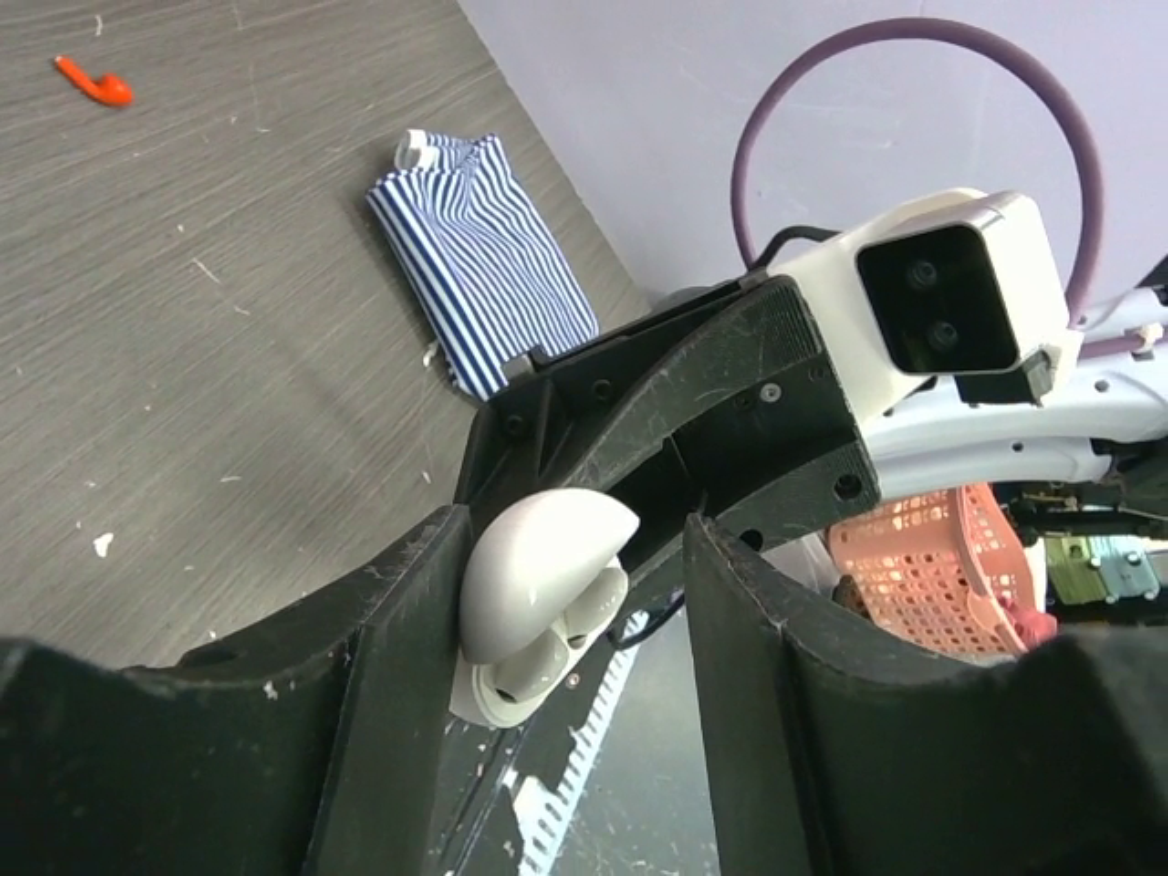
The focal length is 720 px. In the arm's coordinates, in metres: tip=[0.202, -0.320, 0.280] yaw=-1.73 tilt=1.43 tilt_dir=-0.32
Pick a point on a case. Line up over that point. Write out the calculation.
Case: at (539, 592)
Spot straight below the gripper: (573, 522)
Error right in the picture: about -0.016 m
Error up in the picture: about -0.020 m
Picture right, in the arm's axes = (cos(yaw), sin(yaw)) = (cos(-1.73), sin(-1.73)) = (-0.159, -0.987)
Picture up, in the arm's axes = (-sin(yaw), cos(yaw)) = (0.987, -0.159)
Move = error right * picture right + error up * picture up = -0.016 * (-0.159, -0.987) + (-0.020) * (0.987, -0.159) = (-0.017, 0.019) m
Target = tip + move = (0.202, -0.320) + (-0.017, 0.019) = (0.185, -0.301) m
Distance to move = sqrt((-0.017)^2 + 0.019^2) = 0.025 m
Lined up before moving (within 0.02 m)? 0.025 >= 0.02, so no
